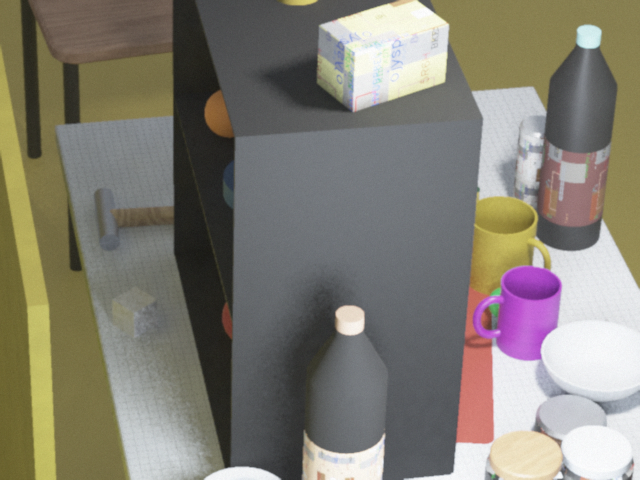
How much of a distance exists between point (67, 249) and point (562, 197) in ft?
4.746

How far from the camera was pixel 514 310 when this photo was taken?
296.2 centimetres

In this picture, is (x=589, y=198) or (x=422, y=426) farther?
(x=589, y=198)

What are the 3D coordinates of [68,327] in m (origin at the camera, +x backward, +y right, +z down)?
(-4.179, -0.436, 0.152)

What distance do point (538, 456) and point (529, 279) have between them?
0.409 metres

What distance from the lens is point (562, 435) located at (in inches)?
111.37

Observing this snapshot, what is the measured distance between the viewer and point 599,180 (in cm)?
314.5

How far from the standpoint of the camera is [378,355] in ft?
8.487

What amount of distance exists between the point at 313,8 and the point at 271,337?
37.7 cm

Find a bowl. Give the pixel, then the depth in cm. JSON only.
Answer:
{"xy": [594, 359], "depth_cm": 299.7}

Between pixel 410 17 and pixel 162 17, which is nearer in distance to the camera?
pixel 410 17

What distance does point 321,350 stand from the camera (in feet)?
8.454

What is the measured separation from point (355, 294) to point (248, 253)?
0.450 ft

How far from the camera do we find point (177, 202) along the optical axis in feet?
10.213

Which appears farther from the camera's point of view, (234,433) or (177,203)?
(177,203)

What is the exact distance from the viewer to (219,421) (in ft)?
9.433

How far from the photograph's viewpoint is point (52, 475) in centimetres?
240.1

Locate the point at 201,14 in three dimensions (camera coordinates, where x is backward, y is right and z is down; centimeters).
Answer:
(-269.8, -13.3, -25.3)
